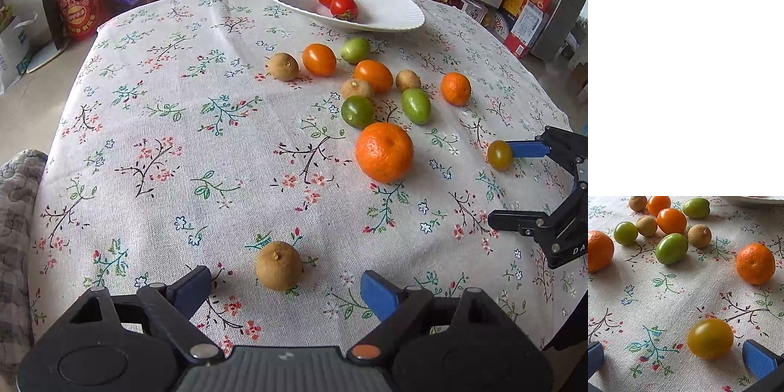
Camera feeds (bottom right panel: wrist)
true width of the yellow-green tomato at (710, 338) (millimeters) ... 29
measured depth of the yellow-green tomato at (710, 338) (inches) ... 5
